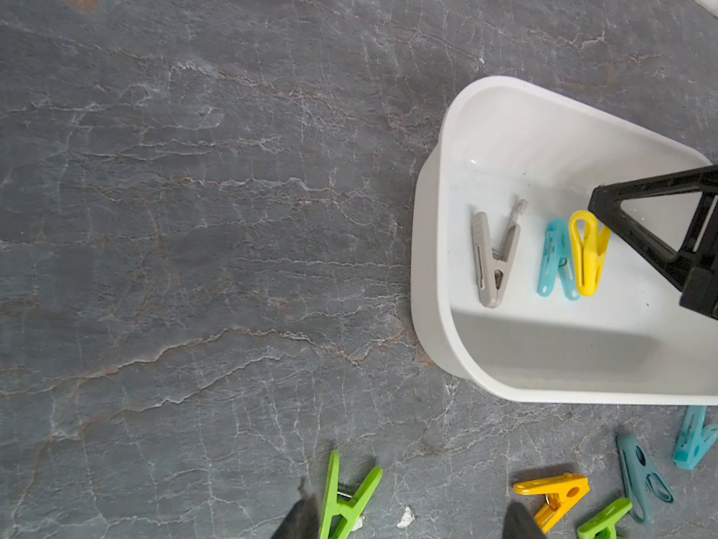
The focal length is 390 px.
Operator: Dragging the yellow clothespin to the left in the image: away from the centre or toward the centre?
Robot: toward the centre
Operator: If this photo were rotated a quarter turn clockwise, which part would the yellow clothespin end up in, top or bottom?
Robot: bottom
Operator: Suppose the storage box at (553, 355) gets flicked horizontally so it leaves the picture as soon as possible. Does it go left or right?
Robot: right
